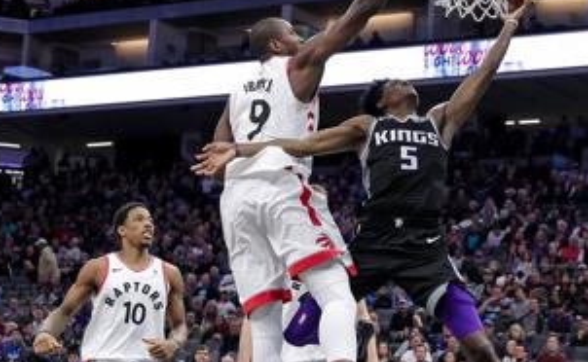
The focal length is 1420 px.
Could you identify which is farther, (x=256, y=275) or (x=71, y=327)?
(x=71, y=327)

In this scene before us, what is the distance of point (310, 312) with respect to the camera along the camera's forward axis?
6809 mm

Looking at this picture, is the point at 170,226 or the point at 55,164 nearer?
the point at 170,226

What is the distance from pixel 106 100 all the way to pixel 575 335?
20233mm

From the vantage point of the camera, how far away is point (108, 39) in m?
41.4

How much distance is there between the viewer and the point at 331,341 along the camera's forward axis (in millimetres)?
6463

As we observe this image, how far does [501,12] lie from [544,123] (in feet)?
85.6

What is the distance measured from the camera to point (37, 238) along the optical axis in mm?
31719

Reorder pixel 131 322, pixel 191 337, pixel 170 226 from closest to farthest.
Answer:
pixel 131 322 < pixel 191 337 < pixel 170 226

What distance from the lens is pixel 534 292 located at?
19.7 metres

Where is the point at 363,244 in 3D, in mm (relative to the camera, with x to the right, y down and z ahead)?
(361, 330, 7420)

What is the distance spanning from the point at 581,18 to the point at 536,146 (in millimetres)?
5520

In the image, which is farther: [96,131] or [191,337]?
[96,131]

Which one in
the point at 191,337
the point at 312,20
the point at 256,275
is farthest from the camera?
the point at 312,20

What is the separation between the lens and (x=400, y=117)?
293 inches

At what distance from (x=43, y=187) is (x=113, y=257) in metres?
27.7

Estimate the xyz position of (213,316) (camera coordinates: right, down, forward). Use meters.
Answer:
(-1.24, 2.07, 21.78)

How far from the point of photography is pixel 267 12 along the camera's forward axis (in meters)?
36.5

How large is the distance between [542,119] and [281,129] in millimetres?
27879

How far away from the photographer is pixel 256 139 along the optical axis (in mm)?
6996

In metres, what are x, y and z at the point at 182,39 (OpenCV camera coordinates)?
(-3.07, -3.87, 39.34)

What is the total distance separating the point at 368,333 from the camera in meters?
7.79

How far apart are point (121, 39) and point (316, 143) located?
35219 mm
